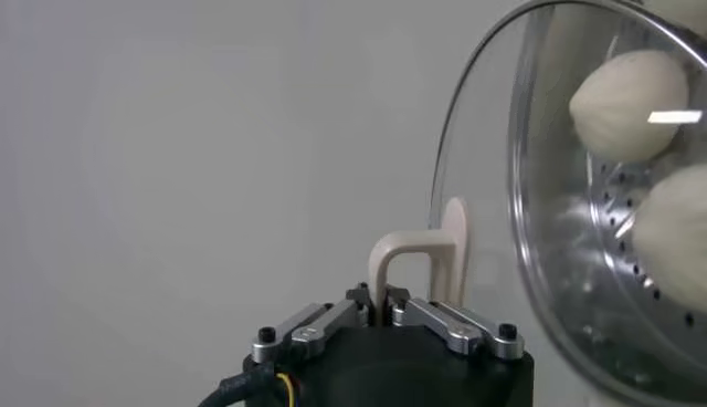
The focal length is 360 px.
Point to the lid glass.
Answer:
(486, 166)

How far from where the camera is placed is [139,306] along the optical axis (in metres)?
0.607

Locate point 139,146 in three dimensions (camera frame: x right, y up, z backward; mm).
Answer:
(-335, 93, -556)

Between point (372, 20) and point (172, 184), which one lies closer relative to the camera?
point (372, 20)

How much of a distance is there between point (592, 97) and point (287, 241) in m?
0.437

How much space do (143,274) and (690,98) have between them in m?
0.696

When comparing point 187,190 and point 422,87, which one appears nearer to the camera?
point 422,87

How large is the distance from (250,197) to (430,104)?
0.301 meters

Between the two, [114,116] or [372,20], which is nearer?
[372,20]

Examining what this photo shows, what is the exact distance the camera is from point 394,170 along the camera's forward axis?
53.5 cm

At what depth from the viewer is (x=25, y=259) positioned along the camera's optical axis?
1.964 ft

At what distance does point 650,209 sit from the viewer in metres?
0.198

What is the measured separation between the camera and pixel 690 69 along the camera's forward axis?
22.4cm

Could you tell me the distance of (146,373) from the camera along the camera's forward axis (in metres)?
0.631

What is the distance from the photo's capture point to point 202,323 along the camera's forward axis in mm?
605

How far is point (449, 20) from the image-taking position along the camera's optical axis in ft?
1.606

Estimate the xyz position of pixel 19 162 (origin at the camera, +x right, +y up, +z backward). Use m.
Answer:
(-0.535, 0.071, -0.569)
